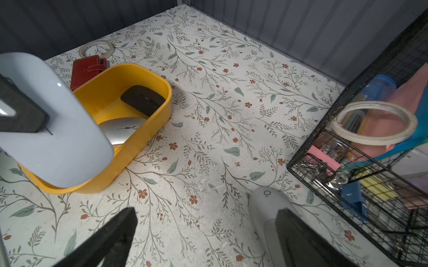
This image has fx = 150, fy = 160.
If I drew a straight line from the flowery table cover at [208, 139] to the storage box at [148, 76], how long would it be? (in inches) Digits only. 7.1
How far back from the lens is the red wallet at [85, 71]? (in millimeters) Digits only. 377
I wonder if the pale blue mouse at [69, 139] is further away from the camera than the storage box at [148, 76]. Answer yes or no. No.
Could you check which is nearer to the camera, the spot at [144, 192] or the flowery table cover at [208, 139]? spot at [144, 192]
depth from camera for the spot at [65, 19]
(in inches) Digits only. 17.5
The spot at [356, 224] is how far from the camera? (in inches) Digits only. 9.4
